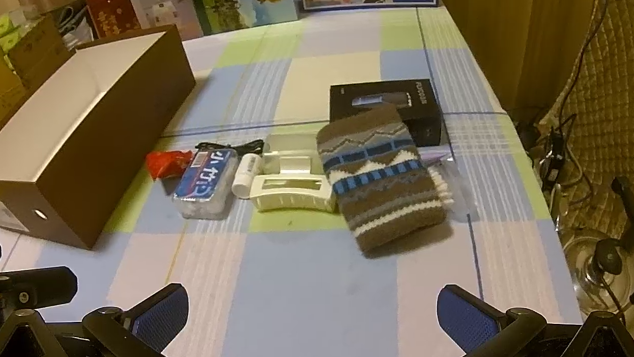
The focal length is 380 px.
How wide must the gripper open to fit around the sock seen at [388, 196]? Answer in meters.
Around 0.087 meters across.
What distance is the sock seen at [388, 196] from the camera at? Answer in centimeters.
About 33.5 centimeters.
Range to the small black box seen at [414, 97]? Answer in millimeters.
It's about 421 millimeters away.
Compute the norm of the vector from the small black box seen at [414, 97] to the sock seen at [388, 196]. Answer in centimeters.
Best guess: 15.1 centimeters.
